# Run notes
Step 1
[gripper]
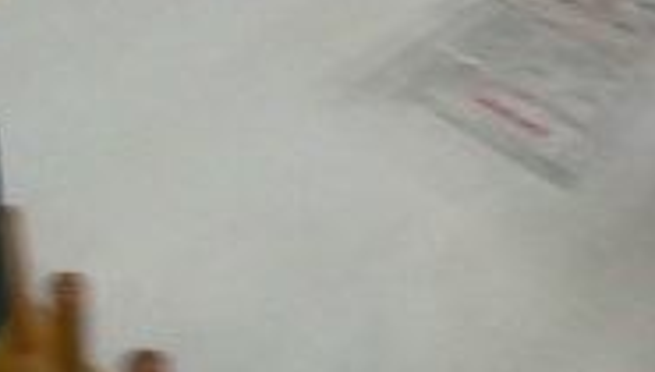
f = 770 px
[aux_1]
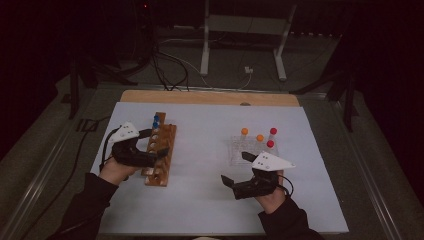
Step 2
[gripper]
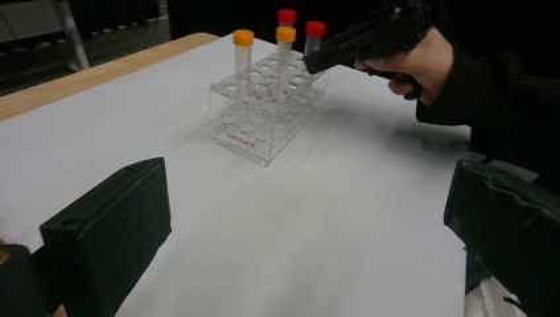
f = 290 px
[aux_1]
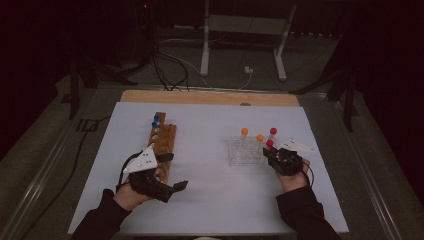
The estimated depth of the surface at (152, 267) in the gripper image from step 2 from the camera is 8.7 in.
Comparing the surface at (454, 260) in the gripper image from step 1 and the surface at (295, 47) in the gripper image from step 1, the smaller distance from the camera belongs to the surface at (454, 260) in the gripper image from step 1.
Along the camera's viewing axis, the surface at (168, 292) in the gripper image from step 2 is 8.2 in out.
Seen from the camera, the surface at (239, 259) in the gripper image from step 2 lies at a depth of 9.2 in.
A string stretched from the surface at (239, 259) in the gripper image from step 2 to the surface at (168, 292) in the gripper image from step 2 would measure 2.3 in.
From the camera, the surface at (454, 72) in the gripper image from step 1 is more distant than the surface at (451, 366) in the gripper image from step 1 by 4.0 in.
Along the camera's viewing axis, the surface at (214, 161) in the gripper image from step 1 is 12.8 in out.
